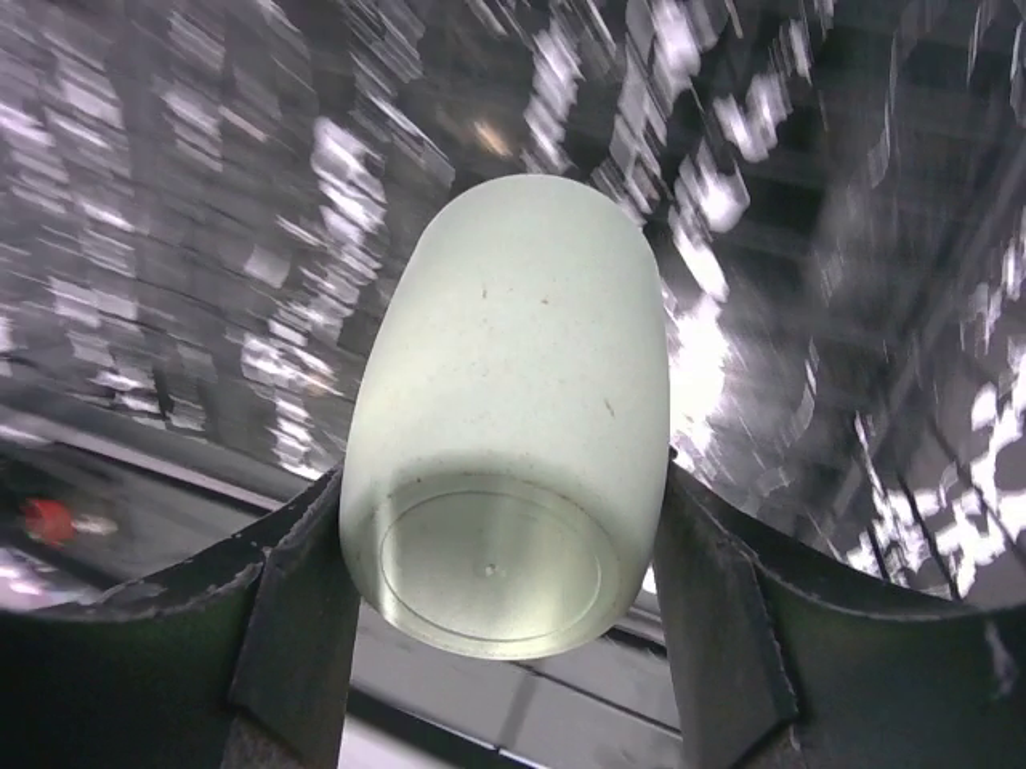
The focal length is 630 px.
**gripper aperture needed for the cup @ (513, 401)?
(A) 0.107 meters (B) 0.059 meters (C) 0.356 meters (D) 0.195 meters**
B

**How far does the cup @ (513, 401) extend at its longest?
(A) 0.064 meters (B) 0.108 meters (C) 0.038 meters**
B

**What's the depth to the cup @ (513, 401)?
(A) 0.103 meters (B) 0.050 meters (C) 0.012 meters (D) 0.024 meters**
A

